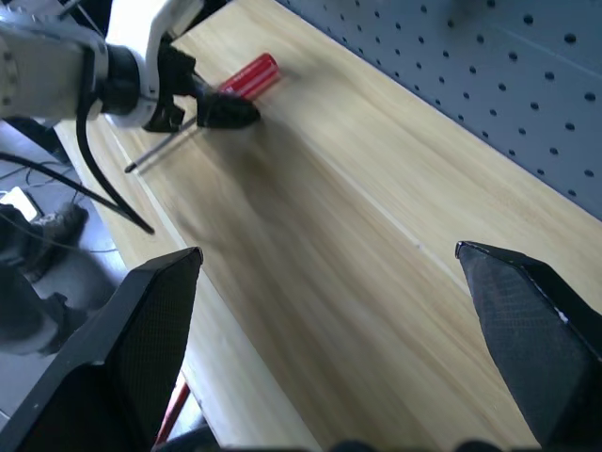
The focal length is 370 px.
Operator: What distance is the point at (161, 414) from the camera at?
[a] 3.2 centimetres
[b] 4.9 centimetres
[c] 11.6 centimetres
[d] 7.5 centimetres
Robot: [d] 7.5 centimetres
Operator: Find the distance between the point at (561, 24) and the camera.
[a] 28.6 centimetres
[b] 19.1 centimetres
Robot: [b] 19.1 centimetres
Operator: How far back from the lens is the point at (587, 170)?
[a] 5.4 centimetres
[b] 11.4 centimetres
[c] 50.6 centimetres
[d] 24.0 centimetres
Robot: [d] 24.0 centimetres
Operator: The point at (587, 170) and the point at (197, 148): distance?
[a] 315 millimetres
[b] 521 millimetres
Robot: [a] 315 millimetres
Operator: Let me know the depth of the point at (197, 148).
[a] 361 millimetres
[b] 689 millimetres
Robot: [a] 361 millimetres
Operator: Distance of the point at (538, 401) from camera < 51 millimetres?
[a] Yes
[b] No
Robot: [b] No
